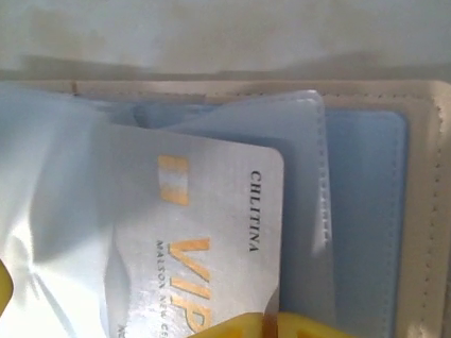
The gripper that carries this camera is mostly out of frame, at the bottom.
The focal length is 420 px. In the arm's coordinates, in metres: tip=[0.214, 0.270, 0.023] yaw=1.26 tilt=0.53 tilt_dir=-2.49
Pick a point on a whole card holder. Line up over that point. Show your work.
Whole card holder: at (428, 193)
Spot straight below the gripper: (293, 308)
Gap right in the picture ≈ 0.029 m
Gap up in the picture ≈ 0.033 m
Picture right, in the arm's axes = (cos(yaw), sin(yaw)) = (cos(1.26), sin(1.26)) = (0.306, 0.952)
Picture up, in the arm's axes = (-sin(yaw), cos(yaw)) = (-0.952, 0.306)
Move = gap right * picture right + gap up * picture up = 0.029 * (0.306, 0.952) + 0.033 * (-0.952, 0.306) = (-0.023, 0.038) m
Target = tip + move = (0.214, 0.270) + (-0.023, 0.038) = (0.191, 0.308) m
Length of the move = sqrt((-0.023)^2 + 0.038^2) = 0.044 m
Already lined up (within 0.02 m)? 0.044 >= 0.02, so no
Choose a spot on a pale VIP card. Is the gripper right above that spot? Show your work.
Pale VIP card: at (205, 236)
Spot straight below the gripper: (293, 308)
Gap right in the picture ≈ -0.017 m
Gap up in the picture ≈ 0.021 m
Picture right, in the arm's axes = (cos(yaw), sin(yaw)) = (cos(1.26), sin(1.26)) = (0.306, 0.952)
Picture up, in the arm's axes = (-sin(yaw), cos(yaw)) = (-0.952, 0.306)
Move = gap right * picture right + gap up * picture up = -0.017 * (0.306, 0.952) + 0.021 * (-0.952, 0.306) = (-0.025, -0.010) m
Target = tip + move = (0.214, 0.270) + (-0.025, -0.010) = (0.189, 0.260) m
Length of the move = sqrt((-0.025)^2 + (-0.010)^2) = 0.027 m
Lined up (within 0.02 m)? 0.027 >= 0.02, so no
